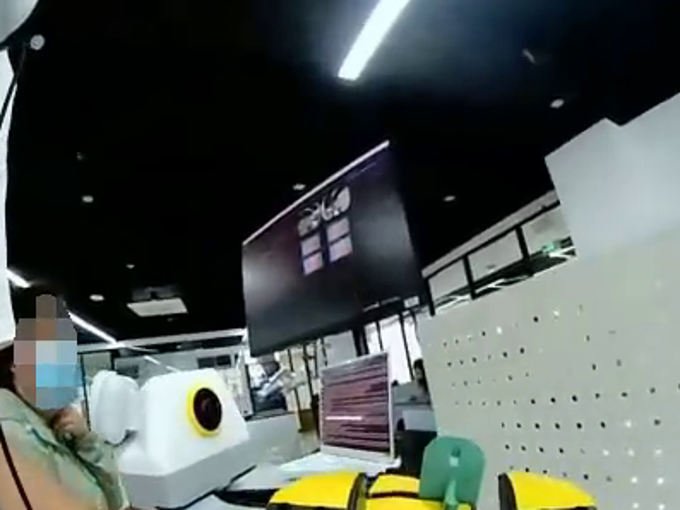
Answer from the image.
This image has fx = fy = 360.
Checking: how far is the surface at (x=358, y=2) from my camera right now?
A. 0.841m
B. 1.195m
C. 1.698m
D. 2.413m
C
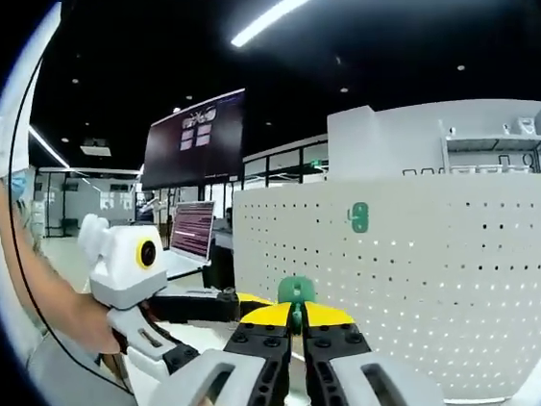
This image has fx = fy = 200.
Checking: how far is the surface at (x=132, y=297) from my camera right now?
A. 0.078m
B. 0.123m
B
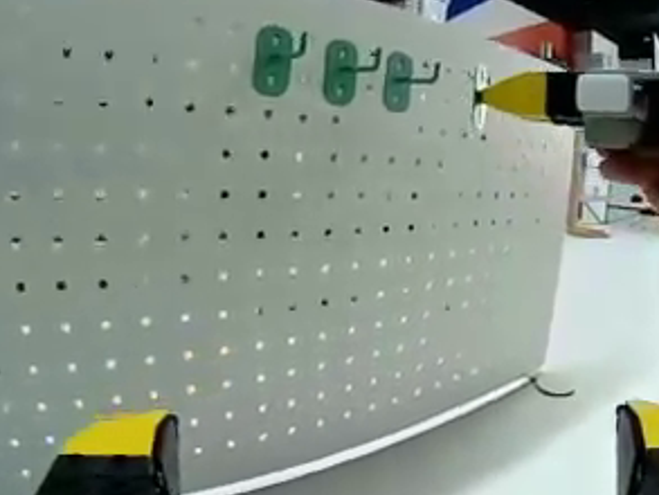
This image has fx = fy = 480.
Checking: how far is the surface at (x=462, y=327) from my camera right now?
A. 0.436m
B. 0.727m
A
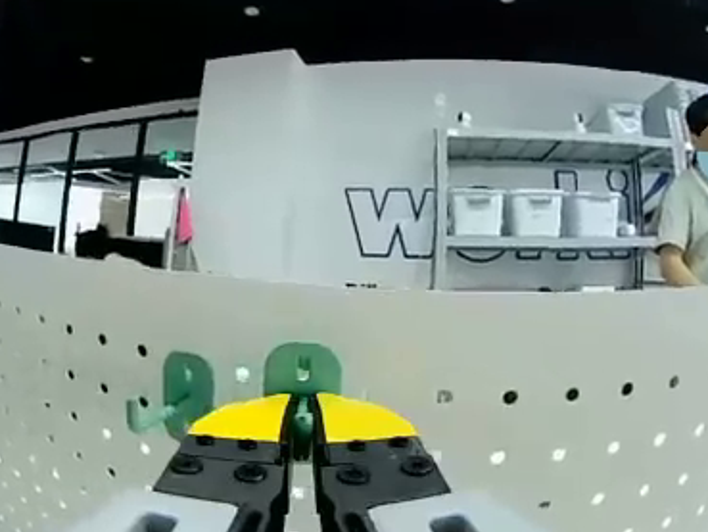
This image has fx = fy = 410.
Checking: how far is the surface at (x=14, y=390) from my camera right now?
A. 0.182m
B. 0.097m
A
